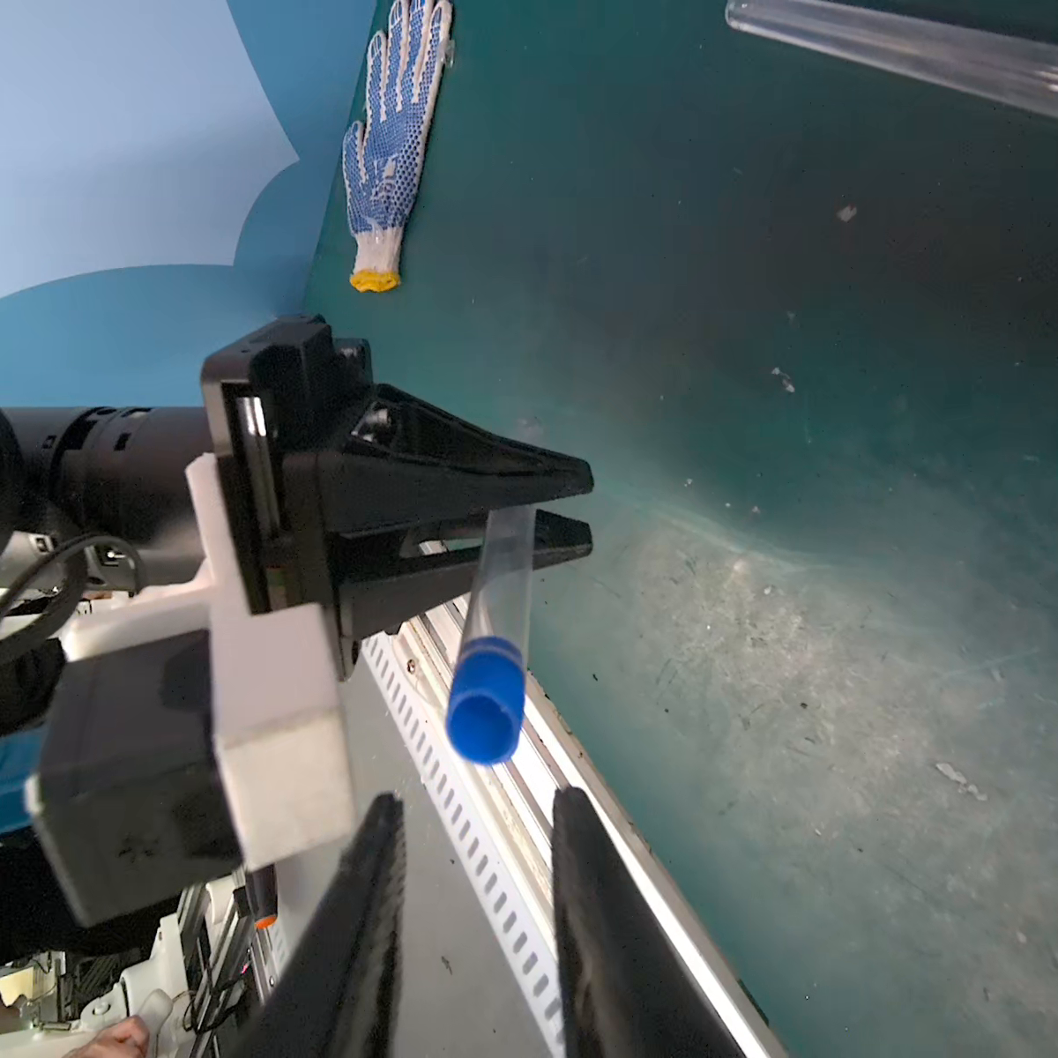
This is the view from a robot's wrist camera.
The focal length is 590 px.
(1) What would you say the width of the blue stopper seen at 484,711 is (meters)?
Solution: 0.013 m.
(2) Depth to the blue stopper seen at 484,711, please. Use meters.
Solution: 0.106 m.
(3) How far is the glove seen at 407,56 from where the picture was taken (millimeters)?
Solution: 478 mm.
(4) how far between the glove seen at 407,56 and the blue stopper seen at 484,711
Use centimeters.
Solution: 52.3 cm.
